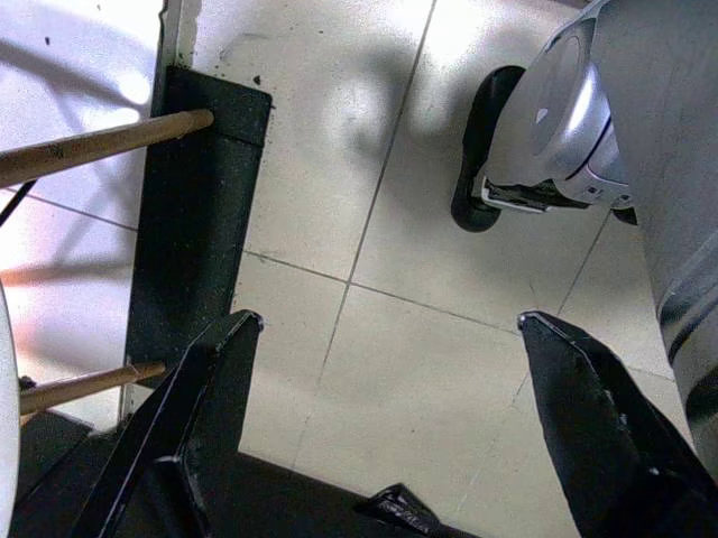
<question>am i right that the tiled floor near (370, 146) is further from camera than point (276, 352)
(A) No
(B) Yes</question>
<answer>(A)</answer>
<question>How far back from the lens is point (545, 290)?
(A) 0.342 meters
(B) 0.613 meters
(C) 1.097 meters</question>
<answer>(B)</answer>
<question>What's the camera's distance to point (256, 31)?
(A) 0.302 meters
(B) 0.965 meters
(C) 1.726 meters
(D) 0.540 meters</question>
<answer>(D)</answer>
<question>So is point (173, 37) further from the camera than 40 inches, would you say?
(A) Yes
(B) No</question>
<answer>(B)</answer>
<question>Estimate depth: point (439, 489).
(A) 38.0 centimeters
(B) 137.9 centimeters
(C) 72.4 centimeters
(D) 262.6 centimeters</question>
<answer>(C)</answer>
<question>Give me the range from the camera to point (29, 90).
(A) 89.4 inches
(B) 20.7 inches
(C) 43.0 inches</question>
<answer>(B)</answer>
